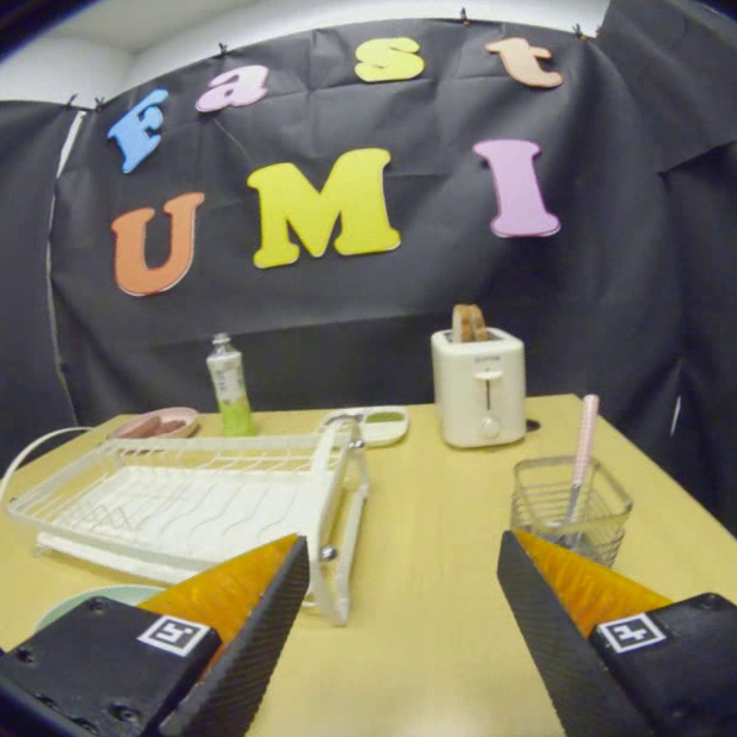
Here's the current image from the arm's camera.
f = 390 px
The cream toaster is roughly thirteen centimetres across.
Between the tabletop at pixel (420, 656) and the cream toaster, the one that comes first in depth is the tabletop.
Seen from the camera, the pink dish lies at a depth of seventy-two centimetres.
